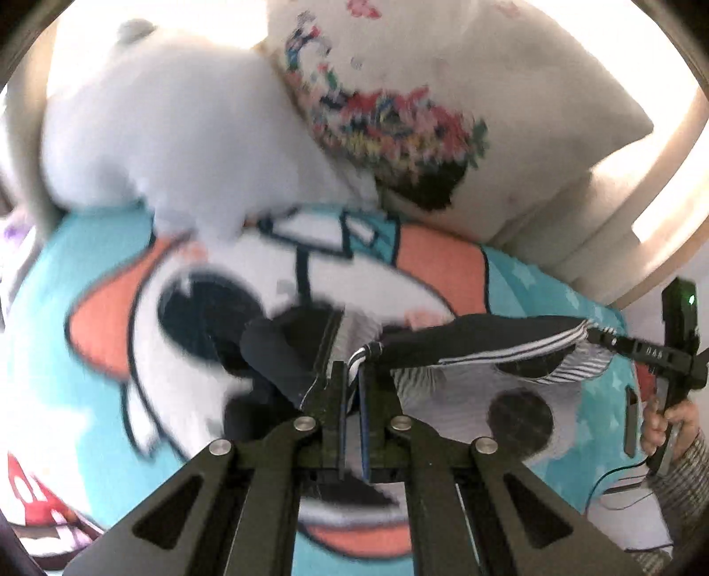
(1) Find the cream embroidered pillow and give the pixel. (Use unknown if it's out of view.)
Solution: x=442, y=110
(2) Would pixel x=427, y=131 be farther from the viewpoint than pixel x=448, y=256?
Solution: No
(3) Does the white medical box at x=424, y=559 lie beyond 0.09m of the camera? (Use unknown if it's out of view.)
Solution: unknown
(4) Where in the image do you see a white plush pillow, and how far from the camera (in m)? (Use unknown if it's out of view.)
Solution: x=155, y=133, 0.148m
